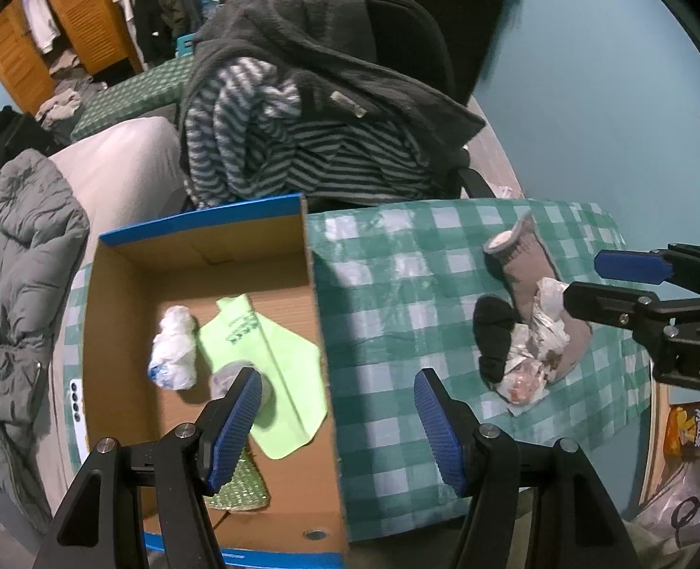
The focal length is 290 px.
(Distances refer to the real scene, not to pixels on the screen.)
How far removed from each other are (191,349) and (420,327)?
0.248 m

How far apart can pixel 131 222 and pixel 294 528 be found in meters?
0.889

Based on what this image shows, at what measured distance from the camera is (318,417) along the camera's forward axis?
277 millimetres

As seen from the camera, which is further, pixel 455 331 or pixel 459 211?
pixel 459 211

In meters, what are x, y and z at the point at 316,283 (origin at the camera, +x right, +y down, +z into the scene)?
(-0.038, -0.001, 0.330)

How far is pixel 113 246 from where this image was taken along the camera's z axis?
9.30 inches

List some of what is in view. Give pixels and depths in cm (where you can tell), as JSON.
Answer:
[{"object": "black sock", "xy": [493, 342], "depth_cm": 28.2}, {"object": "lime green cloth", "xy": [281, 352], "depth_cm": 29.8}, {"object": "grey rolled sock", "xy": [224, 383]}, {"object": "taupe sock", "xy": [527, 261], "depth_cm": 29.4}, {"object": "cardboard box", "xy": [314, 336]}, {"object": "sparkly green cloth", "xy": [240, 490], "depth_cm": 23.4}]

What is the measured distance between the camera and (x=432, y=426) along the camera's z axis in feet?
0.305

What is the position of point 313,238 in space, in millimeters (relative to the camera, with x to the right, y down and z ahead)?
(-43, -55, 345)

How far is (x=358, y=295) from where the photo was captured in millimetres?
326

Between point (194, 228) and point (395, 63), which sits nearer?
point (194, 228)

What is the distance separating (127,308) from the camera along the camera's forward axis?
262mm

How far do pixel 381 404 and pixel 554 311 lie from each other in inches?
8.29

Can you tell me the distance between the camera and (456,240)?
13.94 inches

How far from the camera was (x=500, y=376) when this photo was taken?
0.272 metres

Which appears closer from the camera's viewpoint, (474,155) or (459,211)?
(459,211)

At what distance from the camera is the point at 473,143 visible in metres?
0.989

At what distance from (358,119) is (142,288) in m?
0.406
